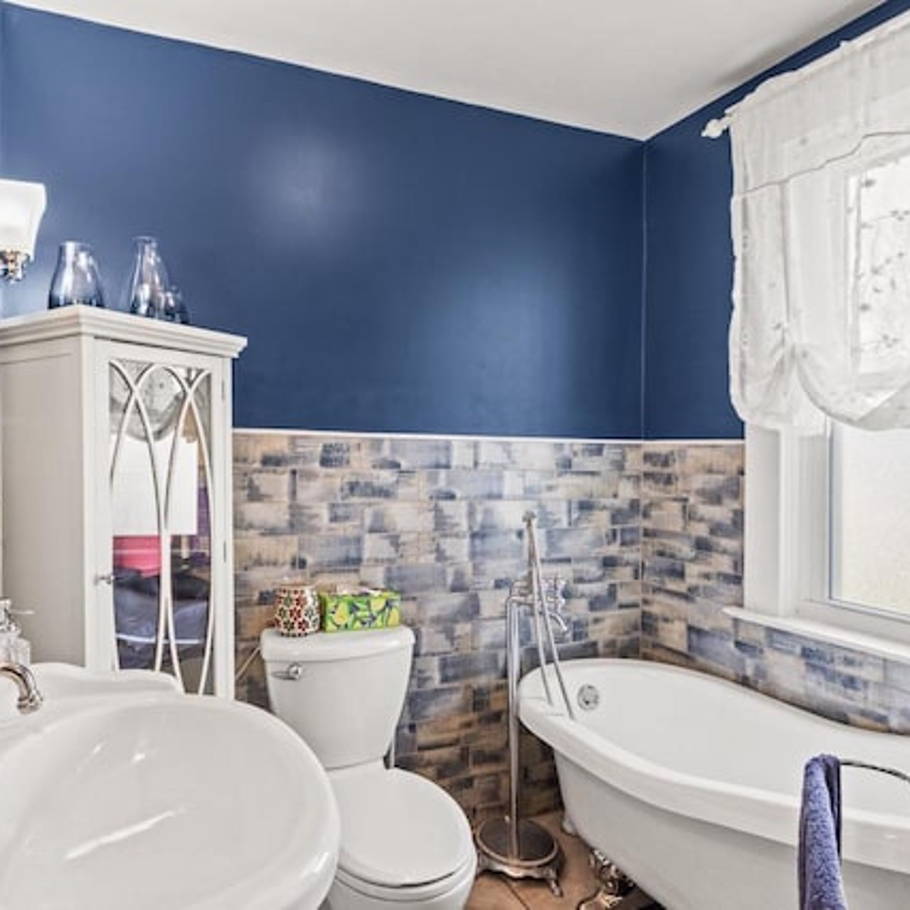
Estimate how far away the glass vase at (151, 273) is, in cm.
180.0
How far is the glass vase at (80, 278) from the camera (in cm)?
167.7
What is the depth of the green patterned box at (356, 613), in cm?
211.1
